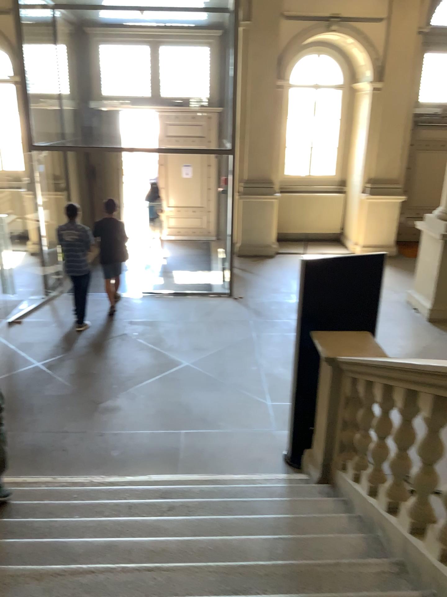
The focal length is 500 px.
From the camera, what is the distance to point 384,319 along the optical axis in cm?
412

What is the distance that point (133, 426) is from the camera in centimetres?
479

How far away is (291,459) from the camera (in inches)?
168

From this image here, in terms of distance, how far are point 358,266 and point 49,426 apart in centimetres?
326

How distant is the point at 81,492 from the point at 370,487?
6.33 ft

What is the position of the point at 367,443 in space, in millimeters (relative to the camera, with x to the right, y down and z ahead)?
(925, 960, 3168)

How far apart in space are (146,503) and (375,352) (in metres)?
1.83

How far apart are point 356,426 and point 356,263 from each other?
1247 mm

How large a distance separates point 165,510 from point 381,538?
1.29m

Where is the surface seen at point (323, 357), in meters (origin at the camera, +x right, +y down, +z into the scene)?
(0.72, 0.46, 3.56)

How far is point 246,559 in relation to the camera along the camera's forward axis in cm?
238

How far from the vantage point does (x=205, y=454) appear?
14.2ft

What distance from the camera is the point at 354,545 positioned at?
2.61 m

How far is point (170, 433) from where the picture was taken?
466 centimetres

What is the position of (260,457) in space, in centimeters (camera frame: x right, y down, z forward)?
(33, 143, 431)

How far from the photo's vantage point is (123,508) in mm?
3150

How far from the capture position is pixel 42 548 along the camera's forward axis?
2566 mm
